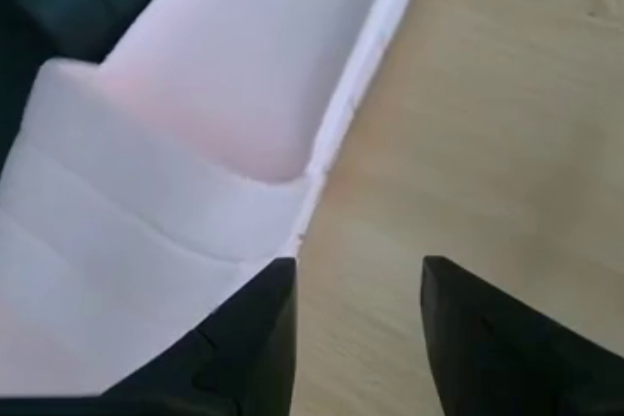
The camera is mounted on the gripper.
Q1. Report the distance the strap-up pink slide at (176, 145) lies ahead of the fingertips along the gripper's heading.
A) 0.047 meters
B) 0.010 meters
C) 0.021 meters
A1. A

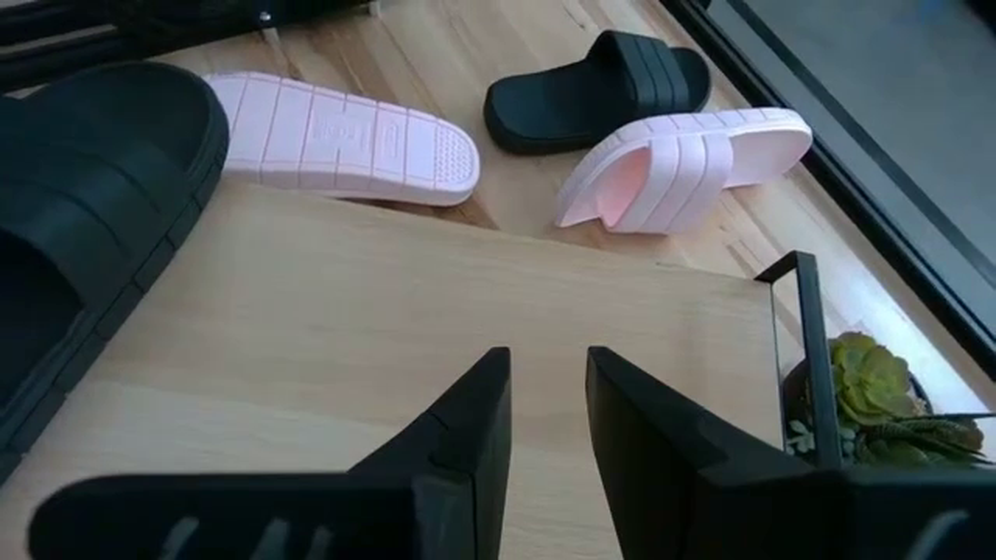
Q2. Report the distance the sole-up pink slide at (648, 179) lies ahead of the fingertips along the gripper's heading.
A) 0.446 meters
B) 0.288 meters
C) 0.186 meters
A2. B

